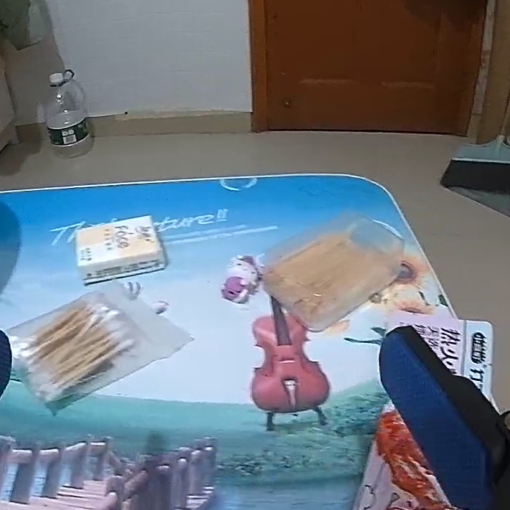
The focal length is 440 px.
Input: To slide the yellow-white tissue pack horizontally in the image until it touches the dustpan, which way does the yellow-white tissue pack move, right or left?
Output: right
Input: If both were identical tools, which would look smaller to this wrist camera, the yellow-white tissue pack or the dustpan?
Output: the dustpan
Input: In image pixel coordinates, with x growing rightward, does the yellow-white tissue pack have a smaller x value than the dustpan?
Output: yes
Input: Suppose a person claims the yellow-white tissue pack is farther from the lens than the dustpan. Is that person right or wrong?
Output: wrong
